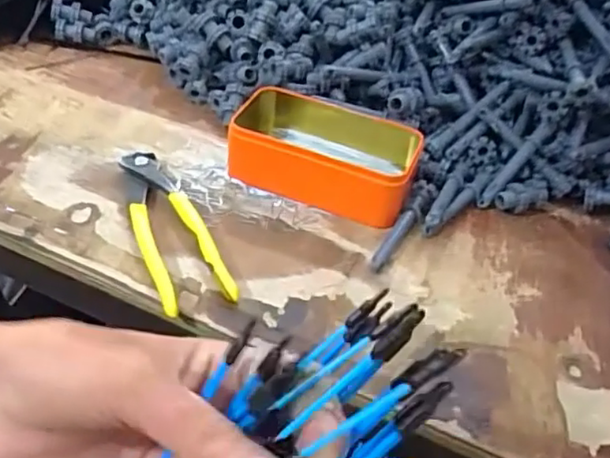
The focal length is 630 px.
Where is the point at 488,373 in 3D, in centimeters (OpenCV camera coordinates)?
(11.2, 8.9, 39.3)

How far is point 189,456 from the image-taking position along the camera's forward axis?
20.4 centimetres

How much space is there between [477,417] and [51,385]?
0.818 ft

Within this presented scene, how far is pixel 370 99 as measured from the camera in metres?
0.556

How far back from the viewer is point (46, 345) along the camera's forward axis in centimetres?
22.2

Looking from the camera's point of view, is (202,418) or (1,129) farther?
(1,129)

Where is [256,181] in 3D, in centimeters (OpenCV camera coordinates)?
(-3.9, -3.8, 50.1)

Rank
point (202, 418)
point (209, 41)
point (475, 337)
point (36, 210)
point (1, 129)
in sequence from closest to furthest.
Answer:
point (202, 418) < point (475, 337) < point (36, 210) < point (1, 129) < point (209, 41)

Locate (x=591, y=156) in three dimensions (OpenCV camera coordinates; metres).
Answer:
(0.225, -0.057, 0.503)

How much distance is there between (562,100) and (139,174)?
0.331 meters

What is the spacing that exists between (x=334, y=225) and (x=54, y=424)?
0.293m

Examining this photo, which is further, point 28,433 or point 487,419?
point 487,419

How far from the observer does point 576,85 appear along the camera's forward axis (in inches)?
18.90

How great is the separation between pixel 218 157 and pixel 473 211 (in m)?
0.211

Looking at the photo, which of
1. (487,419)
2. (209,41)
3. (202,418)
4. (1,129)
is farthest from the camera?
(209,41)

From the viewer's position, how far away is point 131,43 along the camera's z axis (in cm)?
64.0

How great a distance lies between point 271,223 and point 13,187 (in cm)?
19.7

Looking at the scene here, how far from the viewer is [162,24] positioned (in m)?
0.613

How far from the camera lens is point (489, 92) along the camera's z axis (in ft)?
1.765

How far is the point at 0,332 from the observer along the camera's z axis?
0.232 m

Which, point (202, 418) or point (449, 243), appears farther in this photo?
point (449, 243)

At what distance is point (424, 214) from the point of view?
488 mm

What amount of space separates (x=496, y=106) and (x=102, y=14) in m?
0.397
